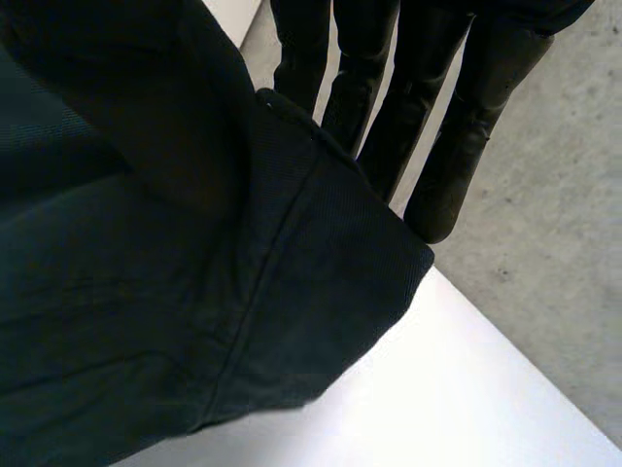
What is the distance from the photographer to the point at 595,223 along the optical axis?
1.810 feet

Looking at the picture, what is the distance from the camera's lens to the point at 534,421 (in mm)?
505

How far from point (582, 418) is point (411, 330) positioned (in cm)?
31.0

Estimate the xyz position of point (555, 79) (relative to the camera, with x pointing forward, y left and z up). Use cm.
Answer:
(56.6, -37.0, 22.5)

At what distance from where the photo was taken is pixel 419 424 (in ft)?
1.37

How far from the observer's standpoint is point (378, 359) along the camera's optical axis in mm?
454

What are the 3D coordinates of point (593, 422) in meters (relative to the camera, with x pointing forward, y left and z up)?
(0.572, -0.430, -0.290)

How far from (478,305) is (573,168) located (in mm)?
259

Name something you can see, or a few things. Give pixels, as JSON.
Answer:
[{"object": "shorts", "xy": [292, 264]}]

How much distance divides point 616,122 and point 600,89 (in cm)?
5.1

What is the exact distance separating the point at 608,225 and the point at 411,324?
0.32 meters

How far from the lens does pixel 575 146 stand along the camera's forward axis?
55.8 centimetres

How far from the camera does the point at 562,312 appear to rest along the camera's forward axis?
23.05 inches

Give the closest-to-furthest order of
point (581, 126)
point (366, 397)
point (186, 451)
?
point (186, 451)
point (366, 397)
point (581, 126)

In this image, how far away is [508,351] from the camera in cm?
60.2

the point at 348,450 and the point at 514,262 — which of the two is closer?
the point at 348,450

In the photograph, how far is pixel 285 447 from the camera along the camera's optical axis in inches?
13.28

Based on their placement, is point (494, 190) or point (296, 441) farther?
point (494, 190)
